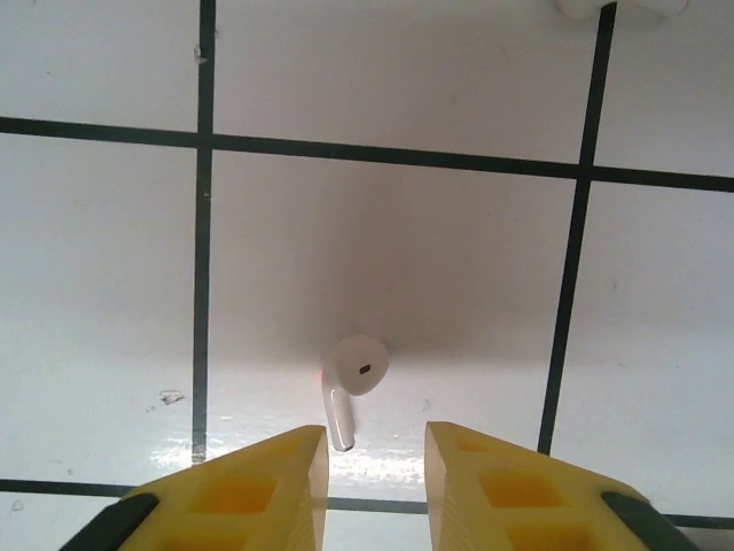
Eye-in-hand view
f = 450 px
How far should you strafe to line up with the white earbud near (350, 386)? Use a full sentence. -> The lateral move that lines the hand up with the white earbud near (350, 386) is 7 mm to the left.
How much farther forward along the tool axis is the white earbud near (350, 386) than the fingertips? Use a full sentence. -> The forward distance from the fingertips along the approach axis to the white earbud near (350, 386) is 32 mm.
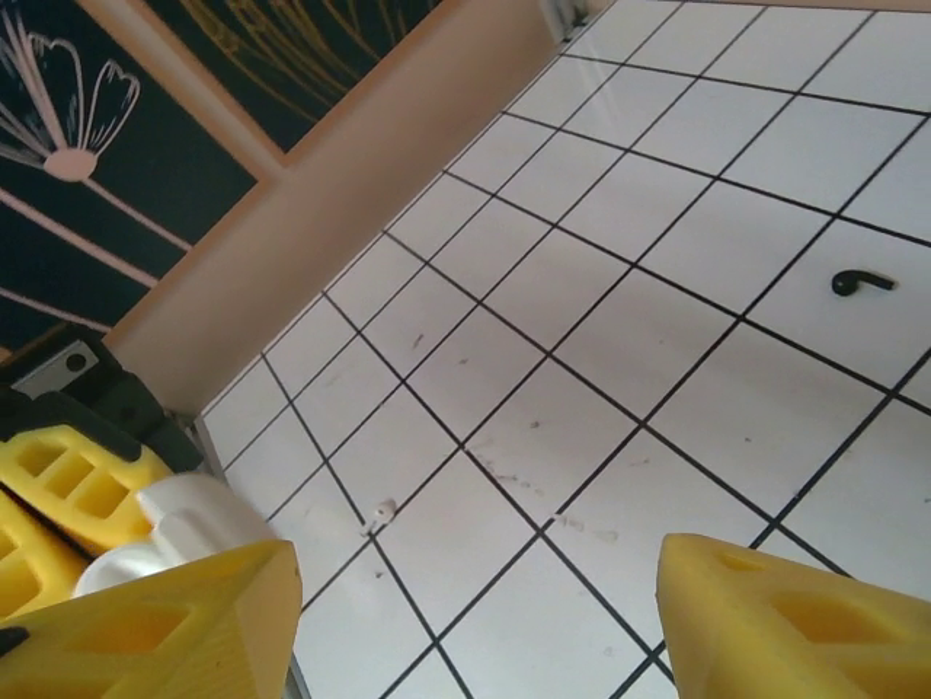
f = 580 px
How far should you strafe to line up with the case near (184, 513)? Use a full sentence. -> The lateral move that lines the hand up with the case near (184, 513) is 68 mm to the left.
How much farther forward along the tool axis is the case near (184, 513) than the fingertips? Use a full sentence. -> The forward distance from the fingertips along the approach axis to the case near (184, 513) is 35 mm.
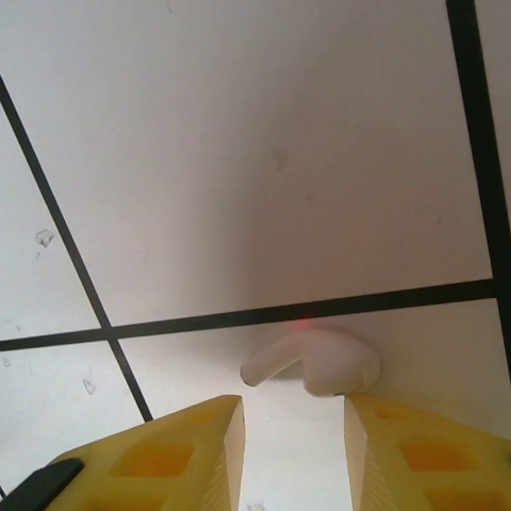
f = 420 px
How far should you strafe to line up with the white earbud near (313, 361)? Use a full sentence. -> The lateral move that lines the hand up with the white earbud near (313, 361) is 4 mm to the right.
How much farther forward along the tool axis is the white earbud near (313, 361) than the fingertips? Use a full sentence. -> The forward distance from the fingertips along the approach axis to the white earbud near (313, 361) is 7 mm.
